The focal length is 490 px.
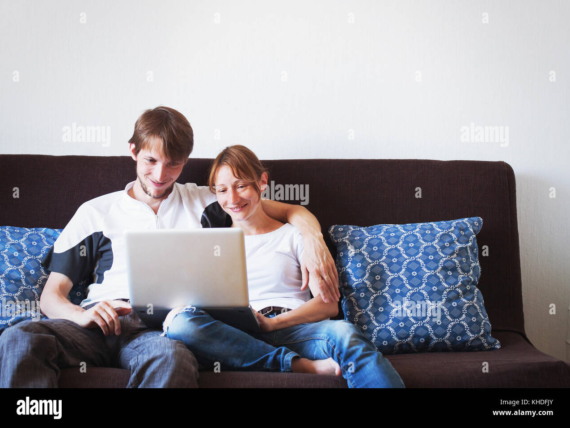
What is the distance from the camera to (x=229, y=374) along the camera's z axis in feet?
4.42

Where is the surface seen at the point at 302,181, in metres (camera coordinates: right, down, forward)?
(0.07, -0.13, 1.96)

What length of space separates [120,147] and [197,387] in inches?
51.8

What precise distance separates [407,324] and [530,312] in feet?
2.91

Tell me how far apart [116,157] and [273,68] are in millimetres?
789

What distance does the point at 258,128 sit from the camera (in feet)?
7.26

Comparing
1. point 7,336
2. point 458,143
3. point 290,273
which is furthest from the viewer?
point 458,143

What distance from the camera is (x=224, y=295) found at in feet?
4.50

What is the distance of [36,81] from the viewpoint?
2.24 meters

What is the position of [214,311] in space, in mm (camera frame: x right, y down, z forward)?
(-206, 284, 1436)

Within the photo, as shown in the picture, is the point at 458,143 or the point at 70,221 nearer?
the point at 70,221

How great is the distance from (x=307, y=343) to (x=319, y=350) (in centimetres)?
5

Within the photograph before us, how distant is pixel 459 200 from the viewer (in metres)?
1.93

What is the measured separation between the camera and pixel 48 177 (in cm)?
194

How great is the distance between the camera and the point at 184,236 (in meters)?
1.32

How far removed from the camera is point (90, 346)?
142cm

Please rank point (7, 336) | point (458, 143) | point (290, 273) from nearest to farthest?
point (7, 336) < point (290, 273) < point (458, 143)

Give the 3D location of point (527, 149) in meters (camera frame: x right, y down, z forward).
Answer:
(1.08, -0.29, 2.18)

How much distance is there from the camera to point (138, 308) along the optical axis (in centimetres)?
142

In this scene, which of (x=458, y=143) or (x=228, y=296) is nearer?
(x=228, y=296)

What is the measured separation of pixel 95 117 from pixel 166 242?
3.83ft

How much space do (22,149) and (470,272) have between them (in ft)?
6.49
